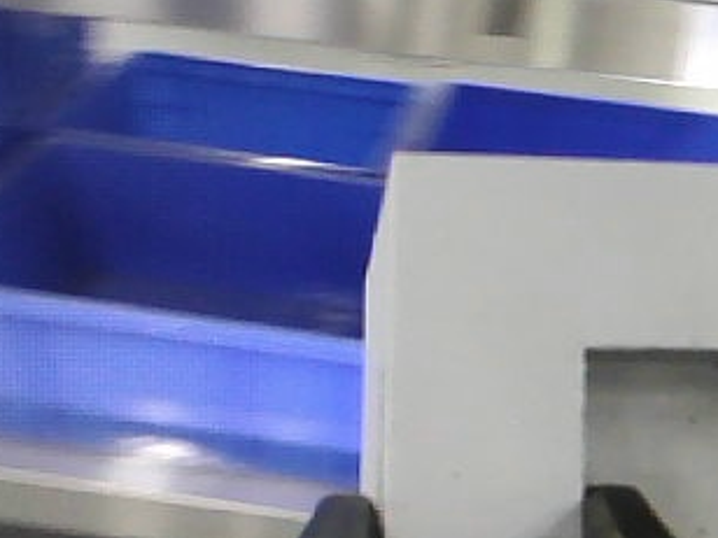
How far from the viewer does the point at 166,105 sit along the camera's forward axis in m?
1.528

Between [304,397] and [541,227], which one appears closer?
[541,227]

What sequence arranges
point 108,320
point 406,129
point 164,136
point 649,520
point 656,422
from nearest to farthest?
point 649,520
point 656,422
point 108,320
point 406,129
point 164,136

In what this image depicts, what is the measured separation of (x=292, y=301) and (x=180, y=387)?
305 mm

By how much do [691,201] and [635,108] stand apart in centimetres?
123.0

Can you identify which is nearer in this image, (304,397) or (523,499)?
(523,499)

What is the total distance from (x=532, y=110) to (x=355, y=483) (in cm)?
60.6

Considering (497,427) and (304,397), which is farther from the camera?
(304,397)

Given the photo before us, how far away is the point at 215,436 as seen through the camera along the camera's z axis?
3.524ft

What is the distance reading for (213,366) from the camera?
1.035m

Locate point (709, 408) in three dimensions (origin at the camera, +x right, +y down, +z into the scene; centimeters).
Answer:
(4.1, 1.6, 13.1)

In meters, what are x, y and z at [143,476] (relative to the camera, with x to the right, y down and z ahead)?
(-0.195, 0.190, 1.080)

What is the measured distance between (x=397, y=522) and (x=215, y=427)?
973 millimetres

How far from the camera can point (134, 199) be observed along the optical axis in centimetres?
133.1

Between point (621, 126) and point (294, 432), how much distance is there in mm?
663

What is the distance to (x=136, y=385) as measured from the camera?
3.501 feet

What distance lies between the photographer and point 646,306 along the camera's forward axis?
11.3cm

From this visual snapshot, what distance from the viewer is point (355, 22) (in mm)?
786

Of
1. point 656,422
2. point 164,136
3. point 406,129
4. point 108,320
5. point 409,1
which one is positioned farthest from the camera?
point 164,136

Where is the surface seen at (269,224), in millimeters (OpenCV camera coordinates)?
(-99, -50, 1310)

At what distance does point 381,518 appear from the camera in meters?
0.113

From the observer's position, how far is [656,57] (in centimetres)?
75.6

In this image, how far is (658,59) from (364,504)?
0.694 metres
